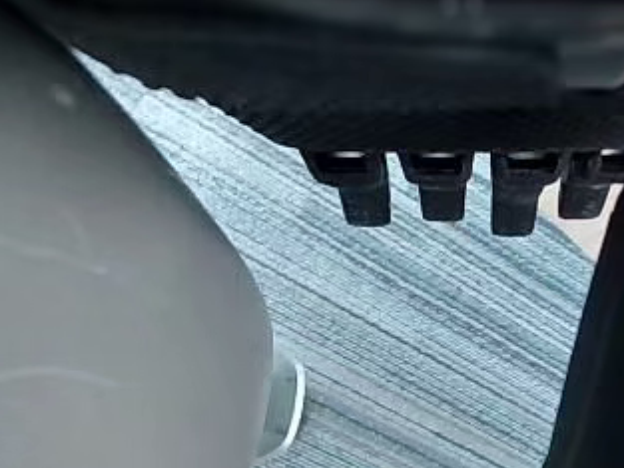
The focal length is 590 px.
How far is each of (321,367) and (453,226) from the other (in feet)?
0.614

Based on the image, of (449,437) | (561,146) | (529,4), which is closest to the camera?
(529,4)

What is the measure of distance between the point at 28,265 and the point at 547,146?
2.32 inches

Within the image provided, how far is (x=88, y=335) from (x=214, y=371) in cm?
3.1

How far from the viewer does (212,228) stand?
113 mm

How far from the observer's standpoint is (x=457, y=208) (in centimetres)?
14.9

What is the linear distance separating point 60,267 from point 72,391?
0.015 m

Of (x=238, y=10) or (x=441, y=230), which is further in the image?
(x=441, y=230)

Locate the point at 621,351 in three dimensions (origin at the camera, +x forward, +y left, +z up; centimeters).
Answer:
(4.7, -2.7, -1.0)

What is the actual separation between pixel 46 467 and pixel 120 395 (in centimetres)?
1.3

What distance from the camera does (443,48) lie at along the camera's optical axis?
5.0 centimetres

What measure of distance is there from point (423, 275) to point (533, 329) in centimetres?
12.5

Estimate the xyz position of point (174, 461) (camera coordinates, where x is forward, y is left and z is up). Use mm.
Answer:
(97, 21, -36)

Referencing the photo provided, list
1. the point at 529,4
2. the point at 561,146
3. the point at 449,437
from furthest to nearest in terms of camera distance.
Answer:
1. the point at 449,437
2. the point at 561,146
3. the point at 529,4

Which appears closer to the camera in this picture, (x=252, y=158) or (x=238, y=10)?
(x=238, y=10)

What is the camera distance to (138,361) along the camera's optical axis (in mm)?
87

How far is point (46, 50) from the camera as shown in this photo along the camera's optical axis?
0.074 m

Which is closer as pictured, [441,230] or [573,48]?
[573,48]

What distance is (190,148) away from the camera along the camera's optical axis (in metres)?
0.551

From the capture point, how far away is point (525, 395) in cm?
53.2

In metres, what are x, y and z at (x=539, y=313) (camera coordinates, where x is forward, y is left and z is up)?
(0.558, -0.223, -0.075)

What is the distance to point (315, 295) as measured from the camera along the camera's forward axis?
535 millimetres

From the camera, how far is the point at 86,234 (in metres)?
0.078
